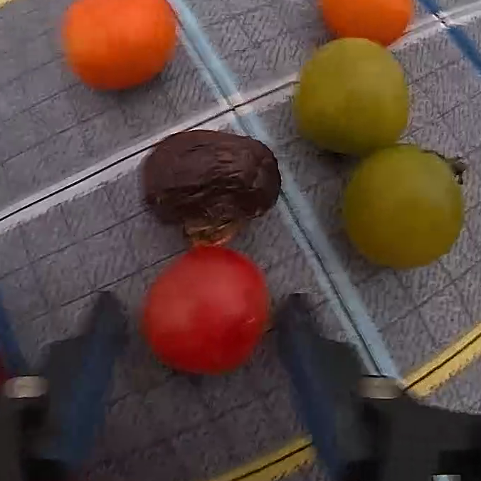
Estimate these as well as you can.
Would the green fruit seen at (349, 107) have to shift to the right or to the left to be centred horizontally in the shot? left
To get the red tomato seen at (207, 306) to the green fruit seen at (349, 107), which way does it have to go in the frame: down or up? up
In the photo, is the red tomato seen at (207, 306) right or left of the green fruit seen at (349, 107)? left
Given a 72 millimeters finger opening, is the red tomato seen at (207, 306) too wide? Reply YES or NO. NO
